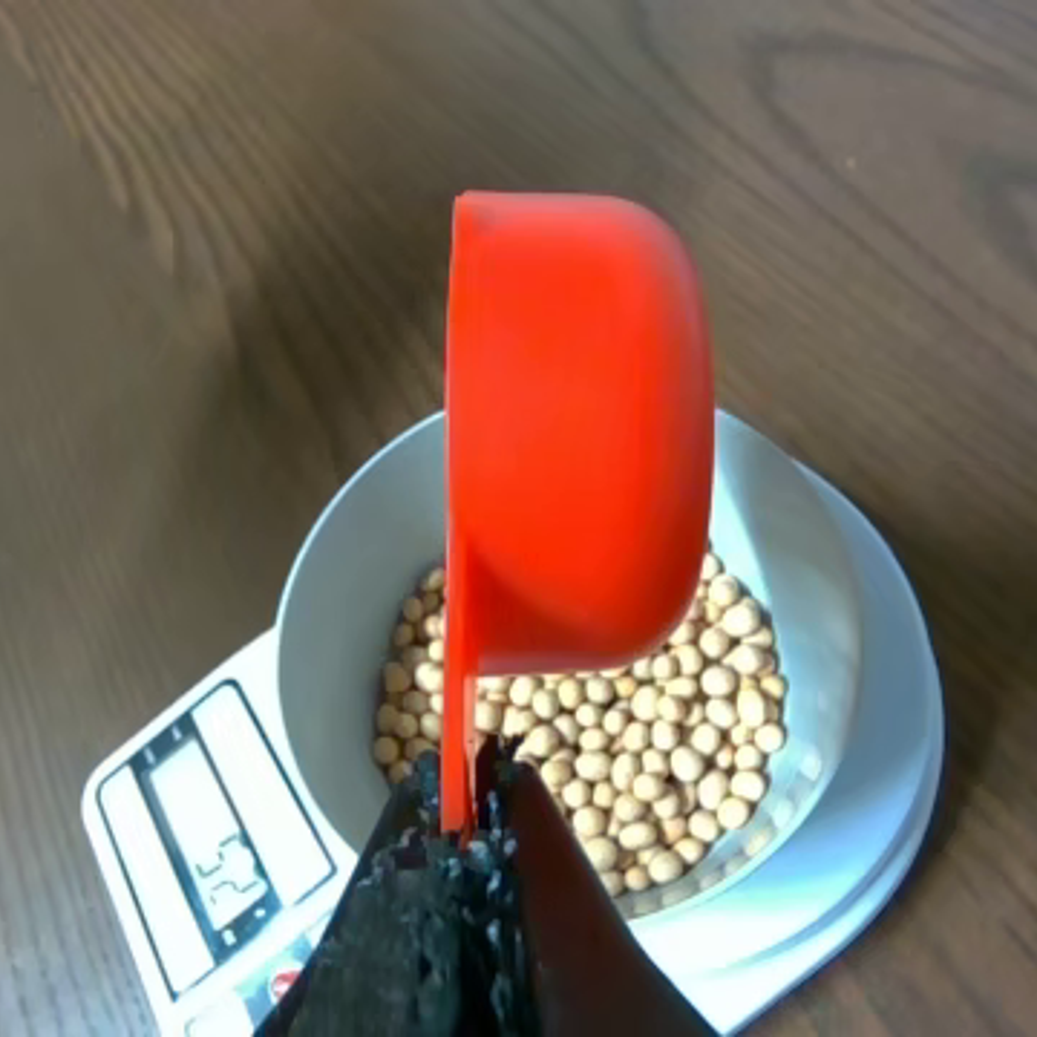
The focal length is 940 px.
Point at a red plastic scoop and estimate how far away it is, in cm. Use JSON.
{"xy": [580, 355], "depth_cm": 9.9}
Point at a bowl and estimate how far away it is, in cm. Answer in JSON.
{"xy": [375, 537], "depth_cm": 22.5}
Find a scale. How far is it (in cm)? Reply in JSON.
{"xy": [223, 854], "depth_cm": 25.1}
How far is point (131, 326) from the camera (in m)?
0.399
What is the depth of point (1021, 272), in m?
0.296
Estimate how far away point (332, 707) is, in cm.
21.0
